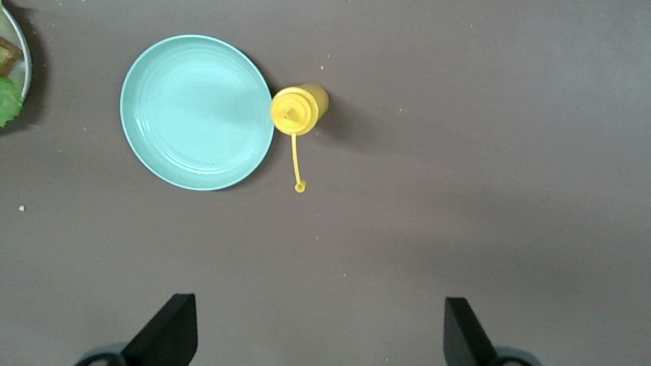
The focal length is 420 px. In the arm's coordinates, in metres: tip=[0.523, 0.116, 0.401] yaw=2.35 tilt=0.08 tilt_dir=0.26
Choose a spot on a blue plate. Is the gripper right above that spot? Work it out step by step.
Blue plate: at (198, 126)
Going straight down, the gripper lands at: (352, 141)
Error right in the picture ≈ -0.204 m
Error up in the picture ≈ 0.023 m
Picture right, in the arm's axes = (cos(yaw), sin(yaw)) = (cos(2.35), sin(2.35)) = (-0.703, 0.711)
Picture up, in the arm's axes = (-sin(yaw), cos(yaw)) = (-0.711, -0.703)
Move = error right · picture right + error up · picture up = -0.204 · (-0.703, 0.711) + 0.023 · (-0.711, -0.703) = (0.127, -0.161) m
Target = tip + move = (0.523, 0.116) + (0.127, -0.161) = (0.650, -0.045) m
Length of the move = √(0.127² + (-0.161)²) = 0.205 m
Lined up (within 0.02 m)? 0.205 ≥ 0.02, so no
